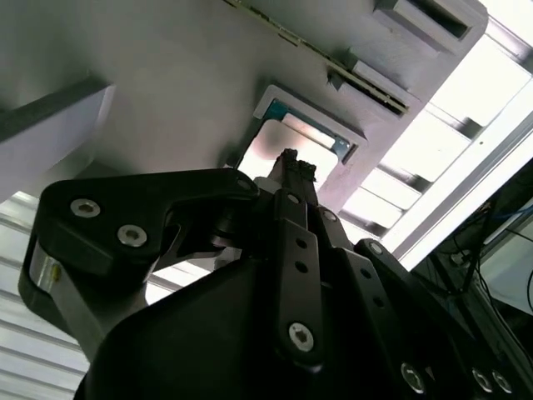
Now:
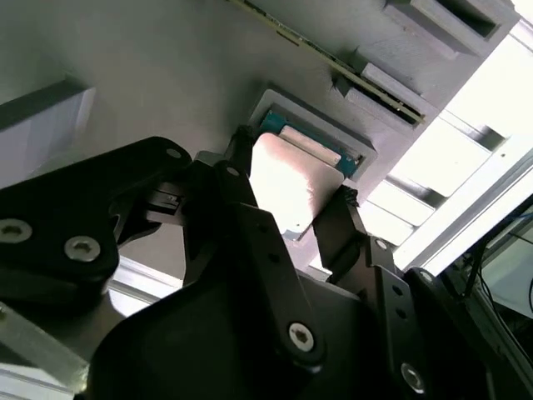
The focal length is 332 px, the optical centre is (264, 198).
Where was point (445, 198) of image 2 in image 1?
[431, 183]
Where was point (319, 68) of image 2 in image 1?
[316, 66]
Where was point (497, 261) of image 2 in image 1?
[495, 257]
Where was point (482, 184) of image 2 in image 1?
[465, 171]
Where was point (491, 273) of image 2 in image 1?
[490, 270]
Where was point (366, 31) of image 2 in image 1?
[357, 33]
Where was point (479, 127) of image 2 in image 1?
[460, 117]
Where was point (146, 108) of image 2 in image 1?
[161, 102]
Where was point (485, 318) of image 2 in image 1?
[482, 313]
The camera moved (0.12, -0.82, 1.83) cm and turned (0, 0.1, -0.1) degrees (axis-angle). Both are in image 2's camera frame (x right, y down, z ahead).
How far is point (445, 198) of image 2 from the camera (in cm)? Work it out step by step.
Same point in image 1: (431, 183)
Lens distortion: small
With the camera's turn undone = (431, 183) rotated by (0, -0.1, 0.1) degrees = (430, 183)
Shift in x = 430 − 445 = -15 px
Pixels from centre = 430 − 264 = 166 px
Depth = (focal length × move right − pixels from centre × move ahead) / shift = (332 × 0.12 − 166 × 1.83) / (-15) = (39.84 − 303.78) / (-15) = -263.94 / (-15) = 17.6 cm
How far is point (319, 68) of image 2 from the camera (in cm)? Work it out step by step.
Same point in image 1: (316, 66)
Lens distortion: small
With the camera's turn undone = (316, 66) rotated by (0, -0.1, 0.1) degrees = (316, 66)
Shift in x = 316 − 319 = -3 px, too small to triangulate
Depth ≈ 14.2 cm
